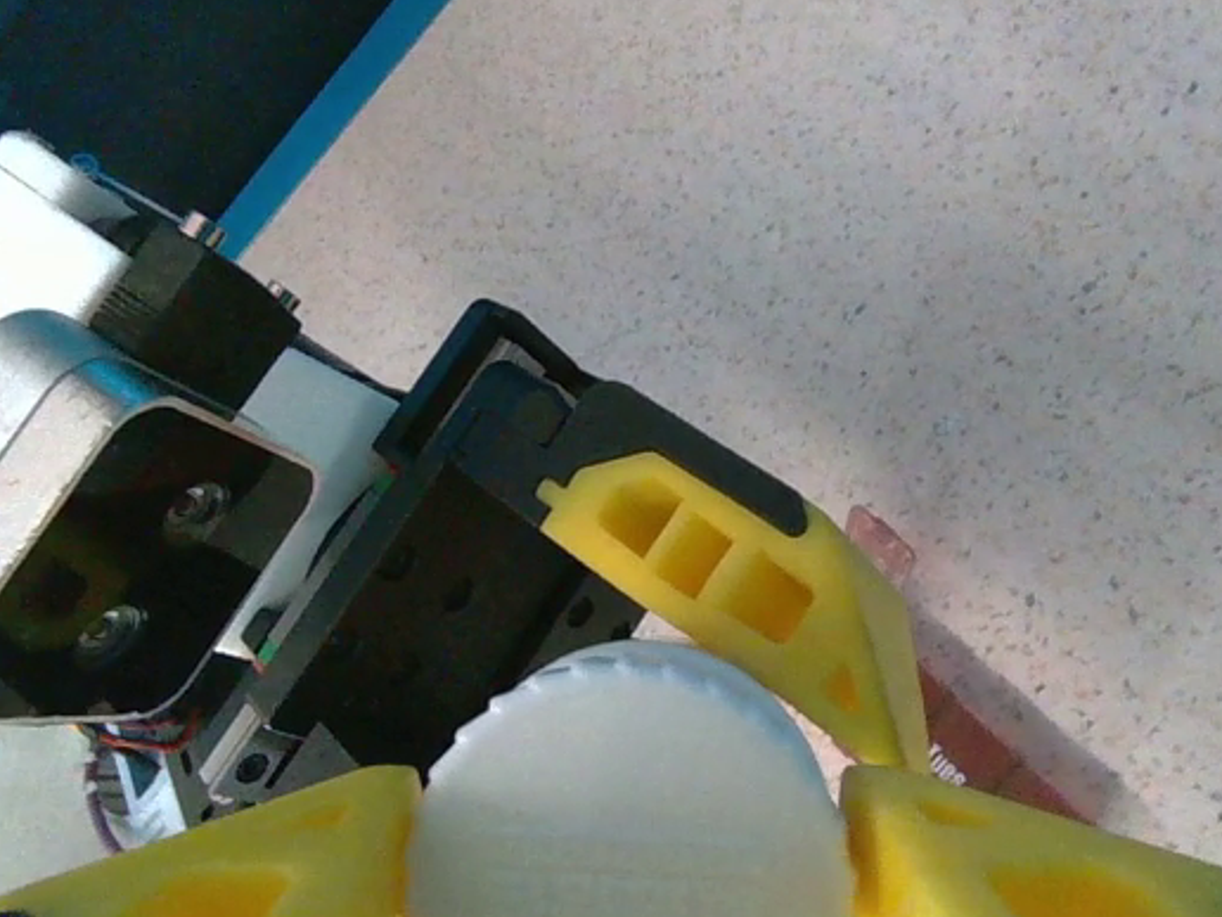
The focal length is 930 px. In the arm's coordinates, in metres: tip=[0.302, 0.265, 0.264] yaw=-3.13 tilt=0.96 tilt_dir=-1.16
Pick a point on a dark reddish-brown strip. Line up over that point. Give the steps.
Dark reddish-brown strip: pixel (979, 752)
Going straight down, the gripper lands at: (630, 813)
Error right in the picture: about -0.003 m
Error up in the picture: about 0.025 m
Picture right, in the arm's axes = (cos(yaw), sin(yaw)) = (cos(-3.13), sin(-3.13)) = (-1.000, -0.012)
Picture up, in the arm's axes = (-sin(yaw), cos(yaw)) = (0.012, -1.000)
Move = error right * picture right + error up * picture up = -0.003 * (-1.000, -0.012) + 0.025 * (0.012, -1.000) = (0.003, -0.025) m
Target = tip + move = (0.302, 0.265) + (0.003, -0.025) = (0.305, 0.240) m
Length of the move = sqrt(0.003^2 + (-0.025)^2) = 0.025 m
Lined up to begin with (within 0.02 m)? 0.025 >= 0.02, so no
